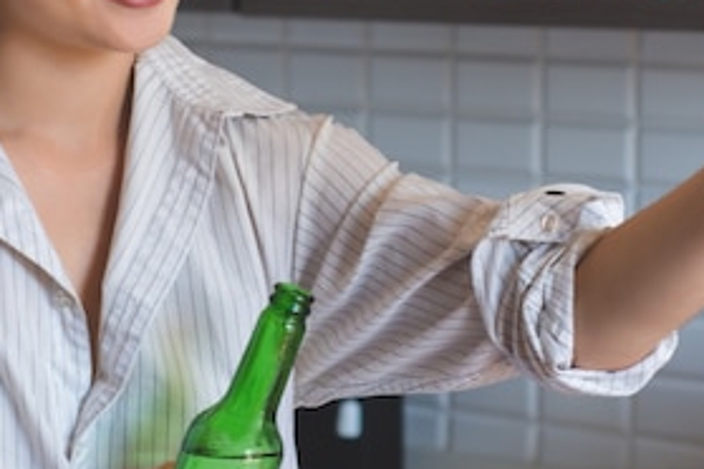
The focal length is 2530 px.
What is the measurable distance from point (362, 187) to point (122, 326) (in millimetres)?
204

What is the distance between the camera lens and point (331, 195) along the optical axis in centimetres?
173

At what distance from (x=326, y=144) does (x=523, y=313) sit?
0.80 feet

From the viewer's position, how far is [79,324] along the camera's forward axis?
5.35ft

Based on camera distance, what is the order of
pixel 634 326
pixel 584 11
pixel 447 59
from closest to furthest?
pixel 634 326, pixel 584 11, pixel 447 59

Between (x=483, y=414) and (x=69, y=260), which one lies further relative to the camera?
(x=483, y=414)

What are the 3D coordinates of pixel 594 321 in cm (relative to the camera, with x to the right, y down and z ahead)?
(15, 5, 155)

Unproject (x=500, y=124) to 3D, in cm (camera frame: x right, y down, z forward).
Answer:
(19, -14, 325)

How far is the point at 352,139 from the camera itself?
1.77 m

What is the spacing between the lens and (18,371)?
1.60 meters

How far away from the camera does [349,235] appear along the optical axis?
172 cm

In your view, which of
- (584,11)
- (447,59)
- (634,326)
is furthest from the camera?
(447,59)

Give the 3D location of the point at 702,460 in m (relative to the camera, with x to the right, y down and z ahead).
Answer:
(0.43, 0.28, 3.12)

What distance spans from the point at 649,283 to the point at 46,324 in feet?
1.28

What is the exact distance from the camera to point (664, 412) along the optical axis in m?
3.15

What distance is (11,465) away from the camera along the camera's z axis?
5.25ft

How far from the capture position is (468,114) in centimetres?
328

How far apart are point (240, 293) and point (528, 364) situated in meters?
0.21

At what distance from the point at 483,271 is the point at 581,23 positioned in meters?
1.17

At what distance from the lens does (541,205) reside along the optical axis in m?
1.59

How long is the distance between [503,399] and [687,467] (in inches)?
11.2

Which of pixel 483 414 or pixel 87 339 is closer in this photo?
pixel 87 339

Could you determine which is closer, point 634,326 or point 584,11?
point 634,326
